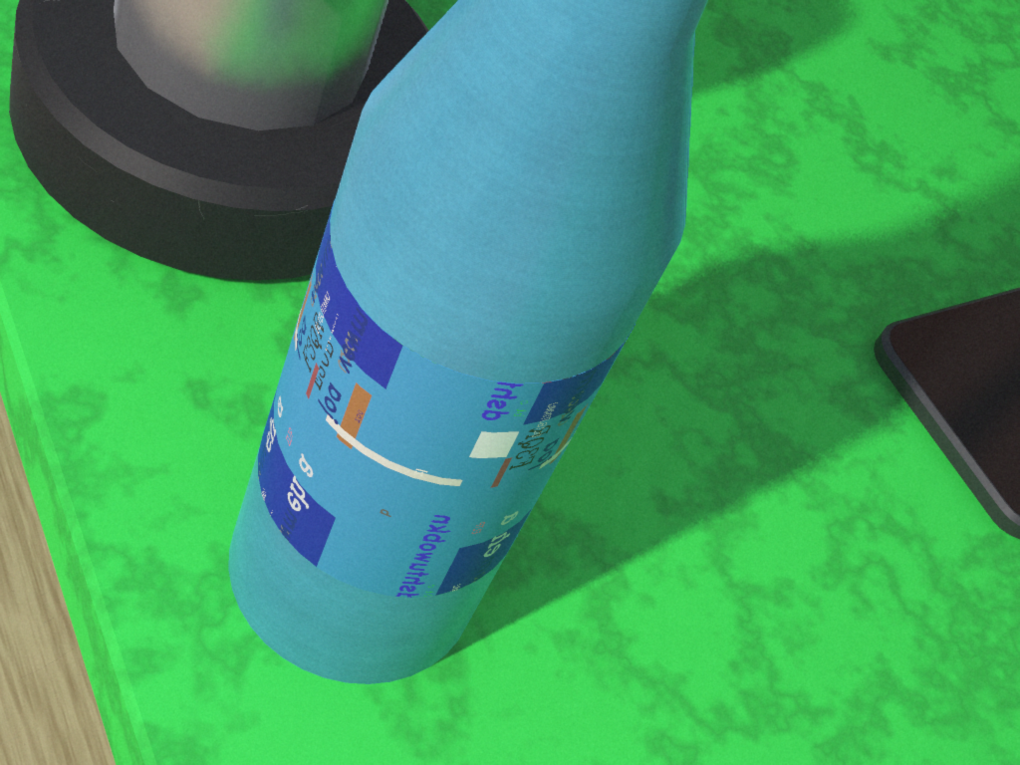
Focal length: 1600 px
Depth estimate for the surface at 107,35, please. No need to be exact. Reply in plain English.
That's 419mm.

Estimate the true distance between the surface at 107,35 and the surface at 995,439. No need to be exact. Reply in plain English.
They're about 272mm apart.

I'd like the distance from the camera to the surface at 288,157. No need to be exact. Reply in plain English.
Estimated at 411mm.

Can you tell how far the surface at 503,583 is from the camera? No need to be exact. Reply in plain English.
Depth: 394mm.

